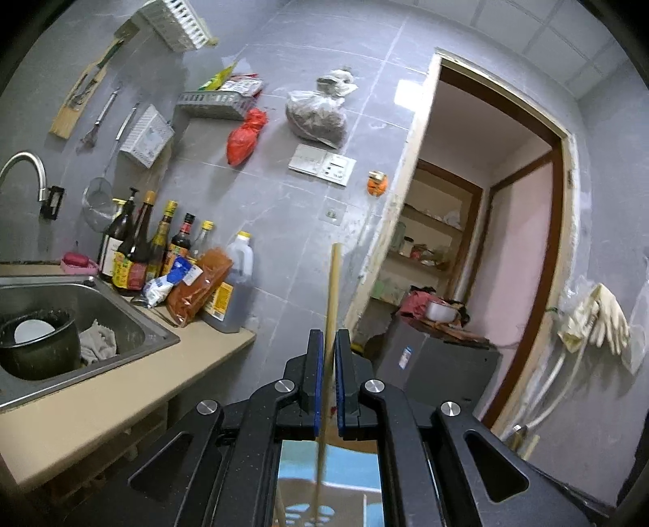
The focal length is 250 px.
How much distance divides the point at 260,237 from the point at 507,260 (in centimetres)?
143.0

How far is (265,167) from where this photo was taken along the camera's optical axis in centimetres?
65.3

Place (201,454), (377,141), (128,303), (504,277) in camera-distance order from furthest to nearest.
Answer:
(504,277) → (377,141) → (128,303) → (201,454)

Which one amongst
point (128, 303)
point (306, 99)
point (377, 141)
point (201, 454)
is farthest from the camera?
point (377, 141)

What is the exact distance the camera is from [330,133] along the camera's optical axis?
1.933ft

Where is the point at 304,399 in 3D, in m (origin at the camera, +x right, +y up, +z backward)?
(-0.007, -0.042, -0.076)

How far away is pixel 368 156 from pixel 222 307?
1.815ft

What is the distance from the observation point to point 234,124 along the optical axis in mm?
662

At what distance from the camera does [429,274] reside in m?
1.933

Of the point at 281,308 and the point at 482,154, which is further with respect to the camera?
the point at 482,154

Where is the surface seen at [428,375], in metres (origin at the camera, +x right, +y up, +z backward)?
(0.451, -0.449, -0.968)

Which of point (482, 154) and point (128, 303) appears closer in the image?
point (128, 303)

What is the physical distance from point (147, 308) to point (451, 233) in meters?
2.104

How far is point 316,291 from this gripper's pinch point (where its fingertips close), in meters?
0.517

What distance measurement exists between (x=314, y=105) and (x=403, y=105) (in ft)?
0.979

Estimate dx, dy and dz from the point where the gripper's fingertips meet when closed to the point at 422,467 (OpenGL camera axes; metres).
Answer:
(0.024, -0.014, 0.086)

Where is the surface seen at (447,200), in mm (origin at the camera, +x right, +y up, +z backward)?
(1065, 638, -1929)

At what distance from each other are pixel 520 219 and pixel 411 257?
917mm

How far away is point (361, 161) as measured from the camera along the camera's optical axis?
0.635 m

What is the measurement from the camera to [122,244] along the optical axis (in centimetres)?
46.3

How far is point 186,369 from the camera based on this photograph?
13.91 inches

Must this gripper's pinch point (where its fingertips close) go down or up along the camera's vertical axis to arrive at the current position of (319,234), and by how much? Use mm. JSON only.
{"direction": "up", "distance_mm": 136}

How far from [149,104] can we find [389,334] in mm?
1527

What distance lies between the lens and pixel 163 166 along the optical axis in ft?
2.086

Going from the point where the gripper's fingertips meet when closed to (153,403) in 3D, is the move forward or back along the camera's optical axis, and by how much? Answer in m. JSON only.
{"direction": "forward", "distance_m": 0.107}

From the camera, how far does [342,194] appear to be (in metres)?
0.639
